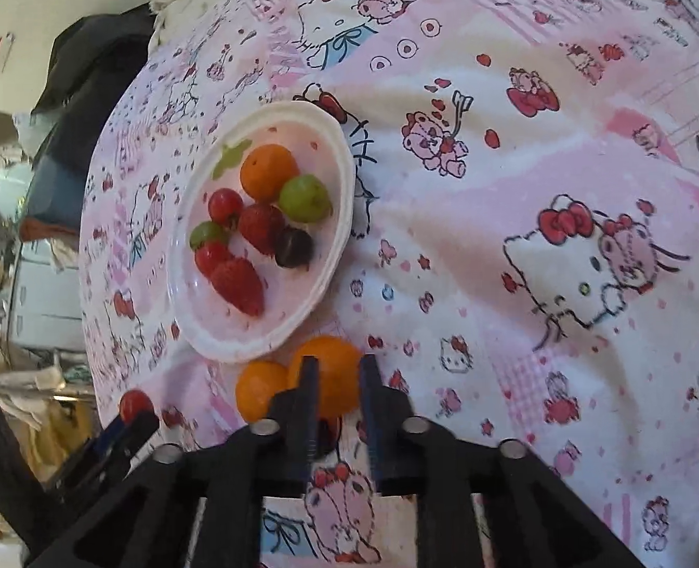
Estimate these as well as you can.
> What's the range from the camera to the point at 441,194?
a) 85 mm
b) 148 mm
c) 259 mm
b
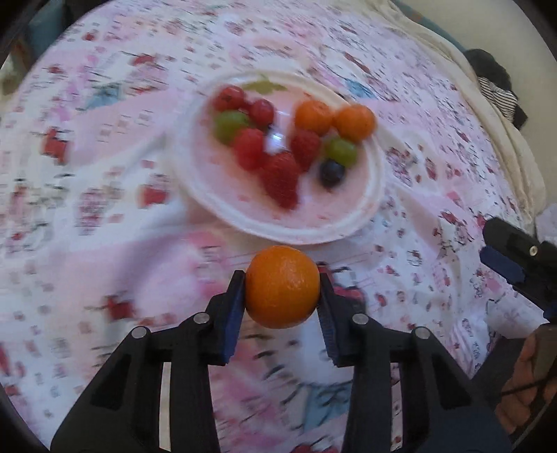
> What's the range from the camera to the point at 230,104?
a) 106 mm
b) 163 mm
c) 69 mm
b
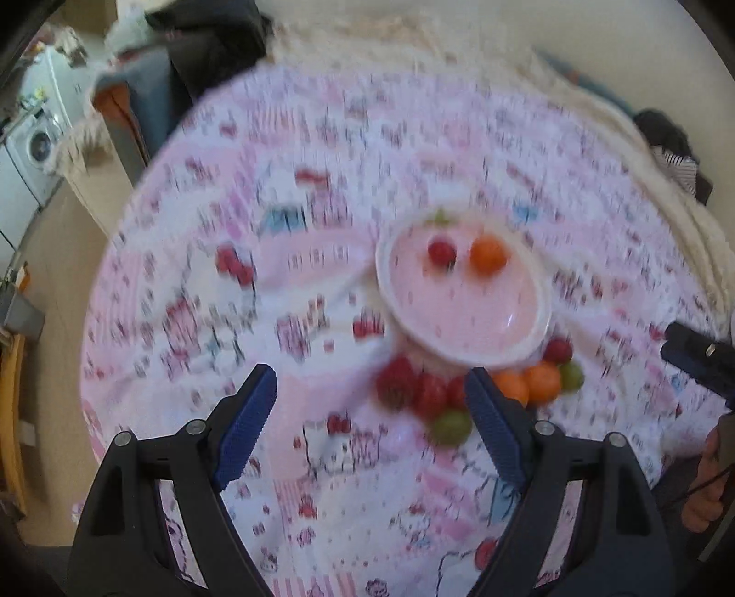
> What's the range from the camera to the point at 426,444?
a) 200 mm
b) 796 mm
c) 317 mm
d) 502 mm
a
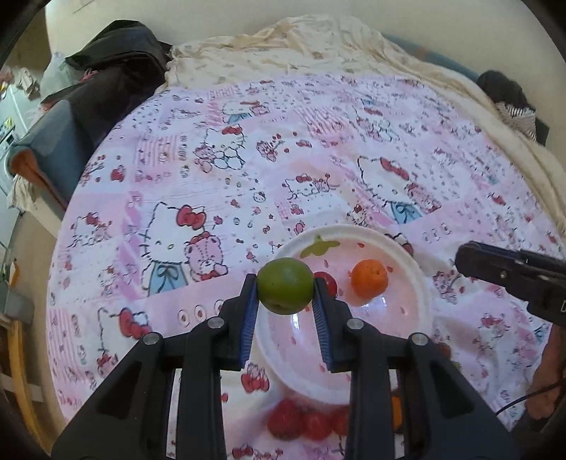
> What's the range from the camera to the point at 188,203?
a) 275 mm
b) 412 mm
a
